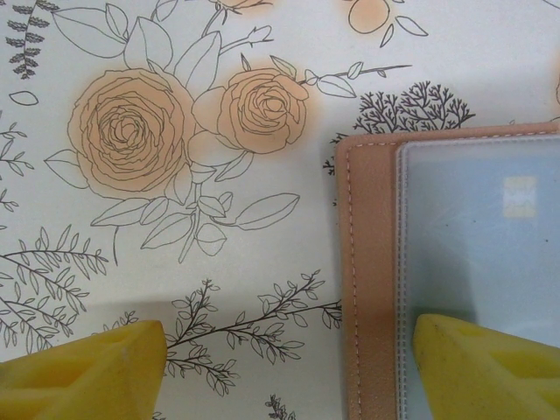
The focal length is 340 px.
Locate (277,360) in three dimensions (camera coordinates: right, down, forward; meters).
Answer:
(-0.002, 0.045, 0.102)

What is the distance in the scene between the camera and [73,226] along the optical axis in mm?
105

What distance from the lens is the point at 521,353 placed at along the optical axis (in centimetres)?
7.0

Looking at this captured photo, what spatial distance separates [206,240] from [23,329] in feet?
0.214

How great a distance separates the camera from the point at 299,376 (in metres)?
0.102

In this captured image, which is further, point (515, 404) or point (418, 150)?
point (418, 150)

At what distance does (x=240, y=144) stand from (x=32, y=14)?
0.255 feet

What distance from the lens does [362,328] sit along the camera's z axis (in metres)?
0.098

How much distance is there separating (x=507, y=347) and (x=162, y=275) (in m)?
0.091

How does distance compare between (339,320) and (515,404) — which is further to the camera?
(339,320)

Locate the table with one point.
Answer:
(262, 52)

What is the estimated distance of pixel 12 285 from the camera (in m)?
0.106

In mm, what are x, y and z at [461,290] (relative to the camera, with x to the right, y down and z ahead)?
(48, 22, 92)

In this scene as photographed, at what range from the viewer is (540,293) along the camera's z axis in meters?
0.090

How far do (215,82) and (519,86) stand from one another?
90 millimetres

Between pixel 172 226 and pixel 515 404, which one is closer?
pixel 515 404

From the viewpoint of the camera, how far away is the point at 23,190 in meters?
0.106

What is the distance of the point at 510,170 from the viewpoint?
0.292ft

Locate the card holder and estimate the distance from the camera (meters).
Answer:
(372, 262), 0.094 meters
